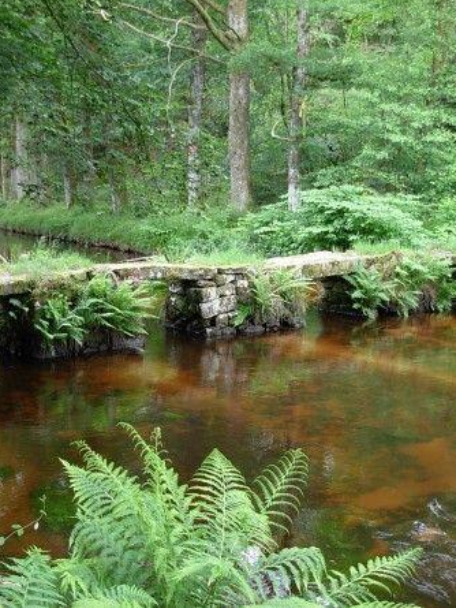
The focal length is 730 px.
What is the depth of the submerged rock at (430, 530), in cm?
540.2
